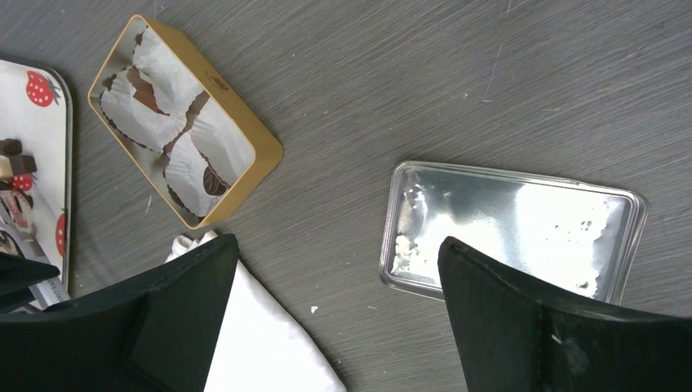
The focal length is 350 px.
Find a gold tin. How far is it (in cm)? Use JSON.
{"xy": [245, 122], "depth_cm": 33.0}
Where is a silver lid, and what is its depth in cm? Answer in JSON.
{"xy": [510, 229], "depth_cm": 30.2}
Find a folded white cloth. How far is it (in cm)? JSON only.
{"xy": [261, 343], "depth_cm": 38.2}
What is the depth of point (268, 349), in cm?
38.0
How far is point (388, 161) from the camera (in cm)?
32.7
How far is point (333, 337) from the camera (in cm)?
37.7
